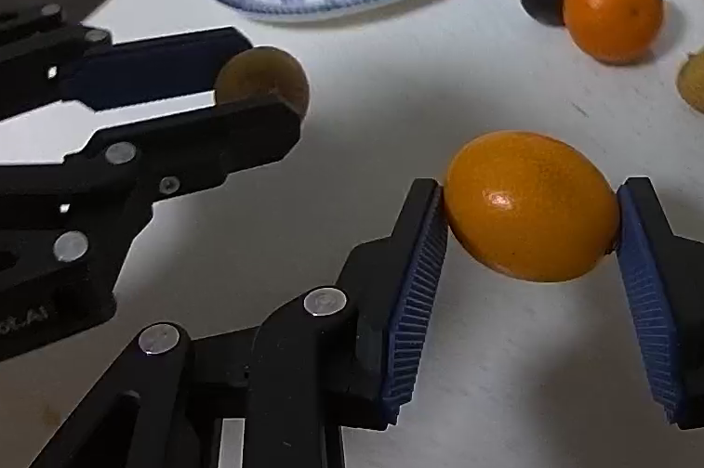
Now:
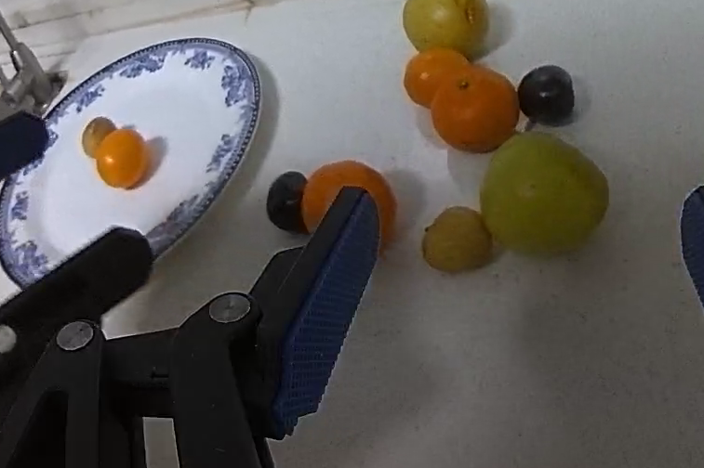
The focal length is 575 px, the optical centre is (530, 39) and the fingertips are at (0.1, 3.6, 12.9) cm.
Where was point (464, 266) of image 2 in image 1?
out of view
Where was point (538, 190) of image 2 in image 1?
out of view
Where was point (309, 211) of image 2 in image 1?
[572, 3]
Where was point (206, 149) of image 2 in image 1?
out of view
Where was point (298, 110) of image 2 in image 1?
out of view
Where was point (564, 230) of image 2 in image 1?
out of view
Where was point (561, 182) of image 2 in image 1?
out of view
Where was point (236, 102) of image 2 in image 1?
out of view
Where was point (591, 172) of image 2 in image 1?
out of view
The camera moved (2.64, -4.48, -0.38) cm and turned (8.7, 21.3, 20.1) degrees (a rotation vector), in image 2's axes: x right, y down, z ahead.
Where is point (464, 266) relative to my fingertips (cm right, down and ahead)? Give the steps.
In image 1: out of view, so can't triangulate
Estimated depth ≈ 20.6 cm
Right of the camera ≈ -2.5 cm
Down from the camera ≈ 8.7 cm
Offset = (right, down, depth) - fingertips = (-2.5, 8.7, 20.6) - (0.1, 3.6, 12.9) = (-2.6, 5.1, 7.7) cm
Between the fingers? no
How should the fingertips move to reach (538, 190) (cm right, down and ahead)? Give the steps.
In image 1: out of view, so can't triangulate
Estimated depth ≈ 19.5 cm
Right of the camera = (x - centre x) · depth / focal length = (538 - 530) · 19.5 / 575 = 0.3 cm
Down from the camera = (y - centre y) · depth / focal length = (190 - 39) · 19.5 / 575 = 5.1 cm
Offset = (right, down, depth) - fingertips = (0.3, 5.1, 19.5) - (0.1, 3.6, 12.9) = (0.2, 1.5, 6.6) cm
Between the fingers? no
